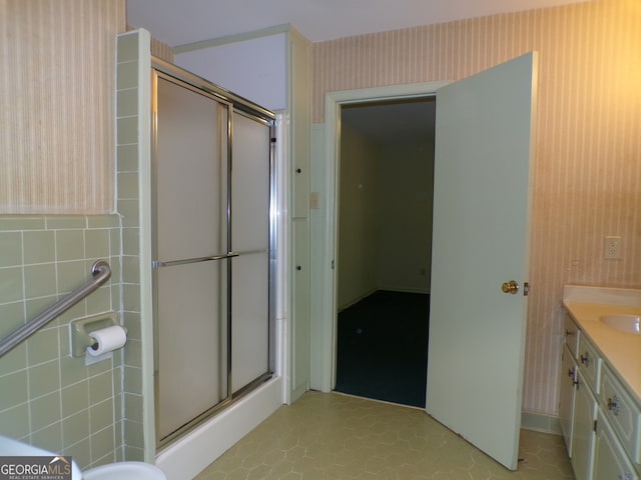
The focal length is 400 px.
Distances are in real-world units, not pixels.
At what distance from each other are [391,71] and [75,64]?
184cm

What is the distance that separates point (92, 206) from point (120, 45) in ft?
2.10

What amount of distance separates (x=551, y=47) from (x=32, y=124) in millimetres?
2540

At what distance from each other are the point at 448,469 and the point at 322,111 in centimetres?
230

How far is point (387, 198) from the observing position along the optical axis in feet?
23.3

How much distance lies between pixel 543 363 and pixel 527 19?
2006 millimetres

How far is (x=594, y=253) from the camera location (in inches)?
88.7

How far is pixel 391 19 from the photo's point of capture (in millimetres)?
2422

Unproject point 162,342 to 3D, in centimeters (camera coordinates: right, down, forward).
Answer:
(-71, 46, 179)

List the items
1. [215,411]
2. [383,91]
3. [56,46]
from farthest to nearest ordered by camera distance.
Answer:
[383,91], [215,411], [56,46]

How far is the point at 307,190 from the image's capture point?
2.81 metres

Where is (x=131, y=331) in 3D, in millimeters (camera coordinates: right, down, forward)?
(-762, 370, 1610)

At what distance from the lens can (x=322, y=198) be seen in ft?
9.25

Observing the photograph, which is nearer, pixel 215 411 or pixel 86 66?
pixel 86 66

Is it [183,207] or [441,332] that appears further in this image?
[441,332]

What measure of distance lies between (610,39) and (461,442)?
2.38 m

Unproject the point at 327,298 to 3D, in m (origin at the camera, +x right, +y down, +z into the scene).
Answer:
(0.05, 0.42, 2.87)

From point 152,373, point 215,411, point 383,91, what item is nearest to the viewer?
point 152,373

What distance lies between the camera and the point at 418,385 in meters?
3.04

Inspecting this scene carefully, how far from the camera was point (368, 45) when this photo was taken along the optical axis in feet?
8.66

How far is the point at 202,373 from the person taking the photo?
2.05 meters

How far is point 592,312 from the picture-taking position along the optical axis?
2043 mm

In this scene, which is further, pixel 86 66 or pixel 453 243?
pixel 453 243
